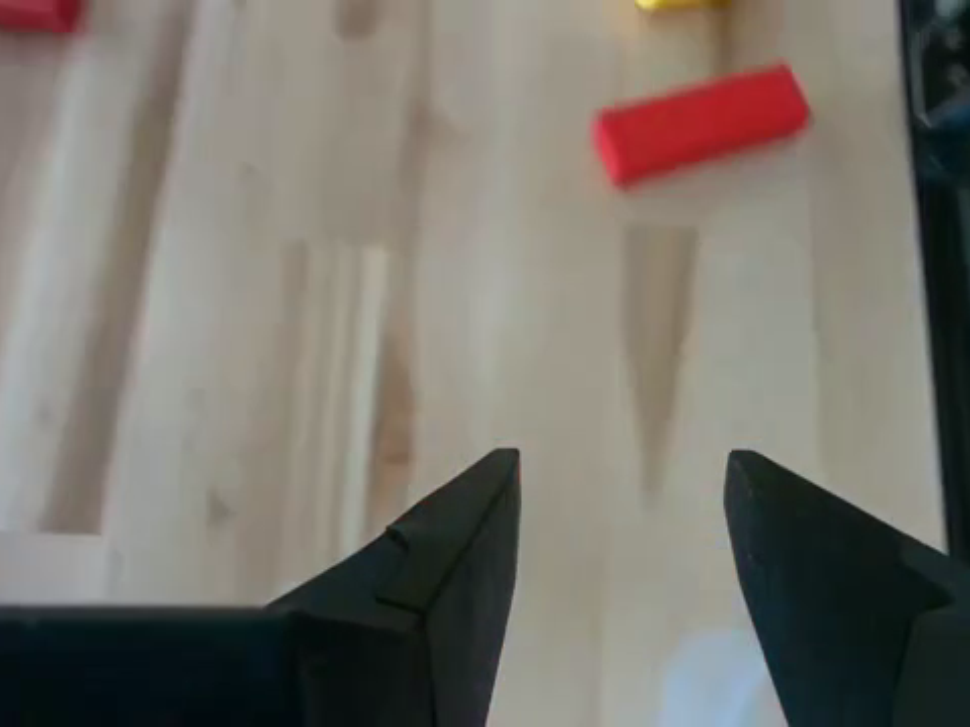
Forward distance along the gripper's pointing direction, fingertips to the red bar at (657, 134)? 189 mm.
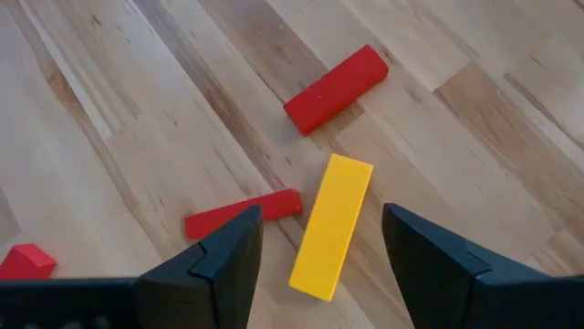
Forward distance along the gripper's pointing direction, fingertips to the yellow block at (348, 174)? 85 mm.
